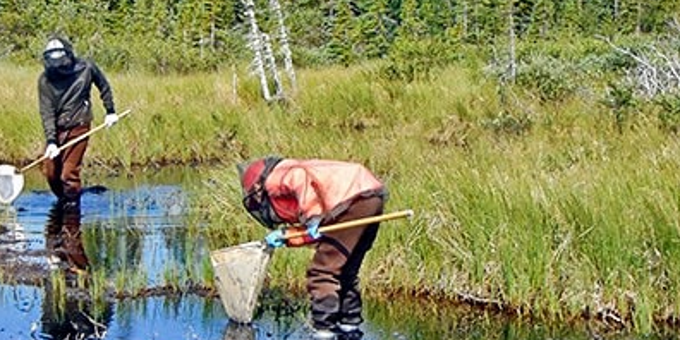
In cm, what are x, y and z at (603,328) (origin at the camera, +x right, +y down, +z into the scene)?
(170, 103, 743)

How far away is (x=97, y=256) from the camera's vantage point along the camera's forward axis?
9791 millimetres

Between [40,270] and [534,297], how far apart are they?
3915mm

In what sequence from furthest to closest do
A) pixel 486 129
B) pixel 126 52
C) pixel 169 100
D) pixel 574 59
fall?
pixel 126 52, pixel 574 59, pixel 169 100, pixel 486 129

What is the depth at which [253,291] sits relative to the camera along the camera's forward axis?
7306 mm

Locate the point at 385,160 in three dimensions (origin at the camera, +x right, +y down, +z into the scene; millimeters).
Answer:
(536, -112, 13507)

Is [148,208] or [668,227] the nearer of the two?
[668,227]

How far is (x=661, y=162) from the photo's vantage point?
36.0ft

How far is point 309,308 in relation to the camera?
789cm

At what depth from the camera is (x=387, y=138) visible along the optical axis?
15.8 m

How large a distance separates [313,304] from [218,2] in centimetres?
4085

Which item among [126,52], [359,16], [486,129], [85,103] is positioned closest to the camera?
[85,103]

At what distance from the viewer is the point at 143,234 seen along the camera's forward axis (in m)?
10.8

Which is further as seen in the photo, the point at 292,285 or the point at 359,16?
the point at 359,16

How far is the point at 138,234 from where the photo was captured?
35.6 feet

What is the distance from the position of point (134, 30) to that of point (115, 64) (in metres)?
14.3

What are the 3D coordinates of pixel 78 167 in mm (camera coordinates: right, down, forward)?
(-2779, -28, 12190)

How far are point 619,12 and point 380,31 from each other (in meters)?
19.7

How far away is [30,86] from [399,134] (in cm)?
795

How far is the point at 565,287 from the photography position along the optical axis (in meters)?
7.84

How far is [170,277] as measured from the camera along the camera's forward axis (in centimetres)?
851

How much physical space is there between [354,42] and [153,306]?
40.8m

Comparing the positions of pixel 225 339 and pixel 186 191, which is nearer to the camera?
pixel 225 339
